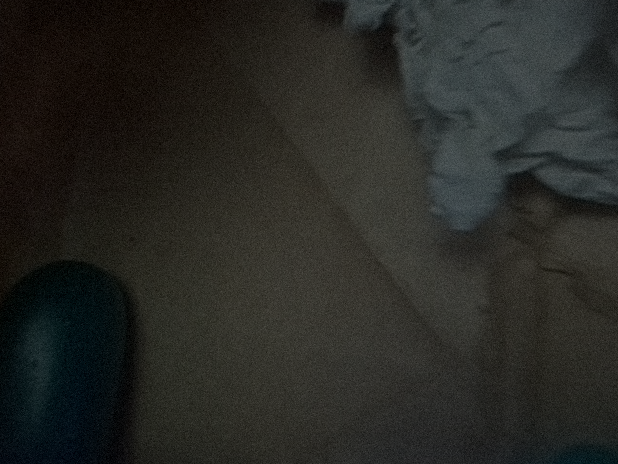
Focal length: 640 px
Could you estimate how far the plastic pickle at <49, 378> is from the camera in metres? 0.125
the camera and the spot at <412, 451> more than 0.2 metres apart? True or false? false
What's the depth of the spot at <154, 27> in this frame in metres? 0.159
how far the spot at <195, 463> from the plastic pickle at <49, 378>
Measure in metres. 0.038
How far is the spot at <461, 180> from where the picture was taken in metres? 0.107
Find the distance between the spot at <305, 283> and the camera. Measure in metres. 0.138
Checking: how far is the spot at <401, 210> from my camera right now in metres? 0.134
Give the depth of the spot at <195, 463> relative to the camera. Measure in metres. 0.139
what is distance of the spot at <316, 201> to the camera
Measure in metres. 0.140
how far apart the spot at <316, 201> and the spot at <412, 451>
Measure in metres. 0.056
